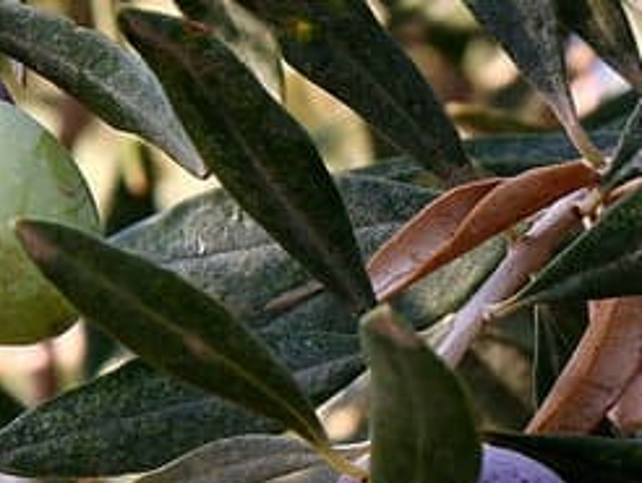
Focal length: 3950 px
Estimate the distance from the camera to the spot at pixel (x=418, y=416). Report lengths in m. A rough figure will do. Just the number.
0.33

What is the distance between the camera and the small green leaf at (x=254, y=150)? Report lengths in m. A rough figure will do. Just the number.
0.36

Now find how far the green leaf at (x=244, y=285) is from the small green leaf at (x=254, y=150). Report lengths in m. A rough figure will do. Just the number.
0.04

Camera-to-green leaf at (x=244, y=285) range? Report lengths in m. A rough figure will do. Just the number.
0.40

Looking at this photo, what's the depth of the spot at pixel (x=544, y=150)? Report lengths in m. A rough figure will do. Just the number.
0.45

What's the distance to the narrow lance-shaped leaf at (x=168, y=325) from the camera position? Report lengths in m. A rough figure will do. Just the number.
0.34

